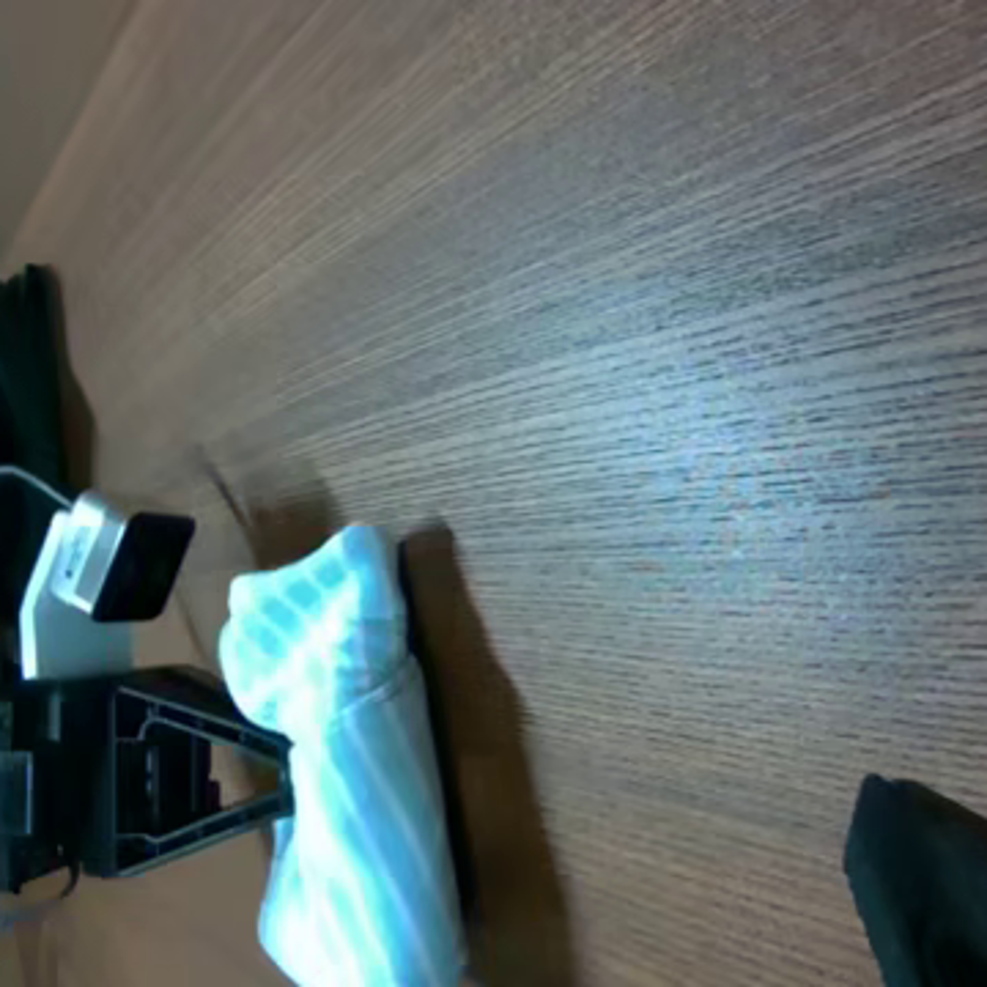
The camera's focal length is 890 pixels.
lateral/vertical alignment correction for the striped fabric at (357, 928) 0.024 m to the left, 0.133 m down
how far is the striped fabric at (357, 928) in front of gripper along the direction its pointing about 0.095 m
